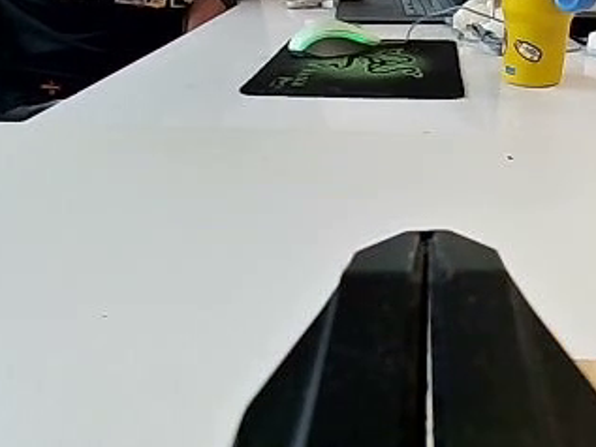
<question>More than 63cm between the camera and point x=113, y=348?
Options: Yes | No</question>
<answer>No</answer>
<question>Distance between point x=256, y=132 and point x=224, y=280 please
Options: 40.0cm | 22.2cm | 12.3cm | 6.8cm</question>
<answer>22.2cm</answer>
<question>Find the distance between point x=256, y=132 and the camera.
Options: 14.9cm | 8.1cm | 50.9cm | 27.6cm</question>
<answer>50.9cm</answer>
